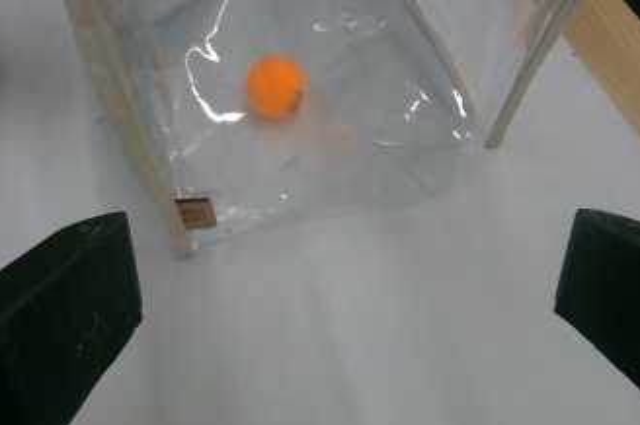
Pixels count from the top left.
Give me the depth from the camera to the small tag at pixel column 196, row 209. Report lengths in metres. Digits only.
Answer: 0.222
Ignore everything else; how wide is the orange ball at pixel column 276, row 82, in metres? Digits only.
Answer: 0.040
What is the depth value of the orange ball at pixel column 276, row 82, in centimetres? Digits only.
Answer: 28.2
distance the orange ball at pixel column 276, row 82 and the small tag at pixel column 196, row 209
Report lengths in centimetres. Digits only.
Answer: 11.2
